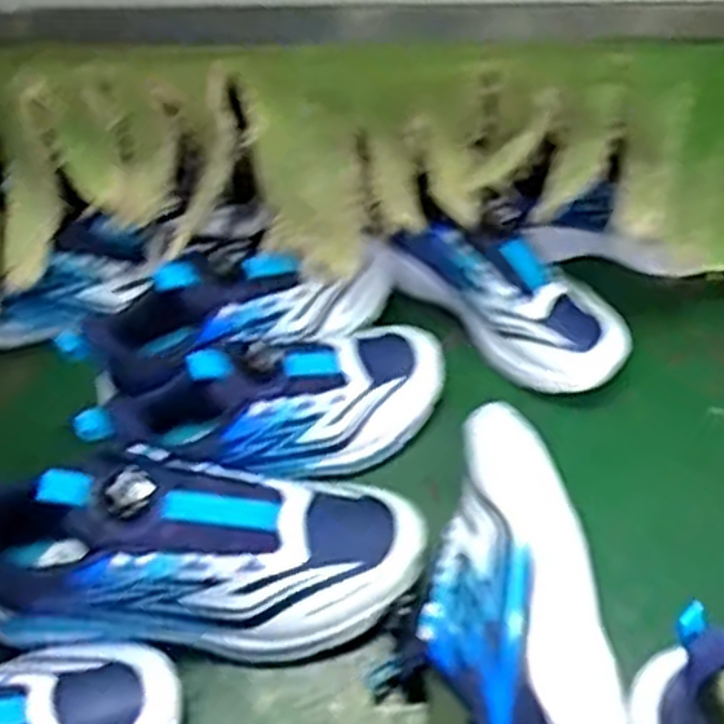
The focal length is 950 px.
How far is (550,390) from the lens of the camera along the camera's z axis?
0.699m

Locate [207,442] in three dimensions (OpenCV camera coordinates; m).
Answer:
(-0.096, 0.049, 0.626)

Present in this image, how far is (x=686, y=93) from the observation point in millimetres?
589

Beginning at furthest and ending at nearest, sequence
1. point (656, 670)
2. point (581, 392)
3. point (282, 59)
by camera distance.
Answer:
point (581, 392)
point (282, 59)
point (656, 670)

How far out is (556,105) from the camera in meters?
0.583

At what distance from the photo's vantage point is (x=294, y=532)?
0.594 m

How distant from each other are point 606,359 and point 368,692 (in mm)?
274

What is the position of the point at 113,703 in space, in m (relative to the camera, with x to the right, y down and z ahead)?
(-0.137, 0.189, 0.578)

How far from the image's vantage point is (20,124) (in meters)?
0.635

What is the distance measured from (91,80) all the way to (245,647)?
365 millimetres

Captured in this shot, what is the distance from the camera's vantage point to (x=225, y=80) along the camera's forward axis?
1.953 ft

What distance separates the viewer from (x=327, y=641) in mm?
616

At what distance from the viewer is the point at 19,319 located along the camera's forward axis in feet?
2.420

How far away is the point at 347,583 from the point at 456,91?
31.4cm

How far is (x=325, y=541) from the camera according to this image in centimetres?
59.9

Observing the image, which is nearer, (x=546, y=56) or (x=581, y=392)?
(x=546, y=56)

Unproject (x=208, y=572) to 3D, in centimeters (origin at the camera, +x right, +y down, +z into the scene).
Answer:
(-8.7, 11.9, 57.9)

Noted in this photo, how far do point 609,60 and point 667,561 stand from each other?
0.338 meters

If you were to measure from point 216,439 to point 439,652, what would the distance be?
18.9cm

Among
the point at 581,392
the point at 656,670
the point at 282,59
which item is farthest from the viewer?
the point at 581,392

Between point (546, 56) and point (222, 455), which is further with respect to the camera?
point (222, 455)

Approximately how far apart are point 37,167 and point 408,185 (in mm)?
250

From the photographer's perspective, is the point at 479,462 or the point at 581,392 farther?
the point at 581,392
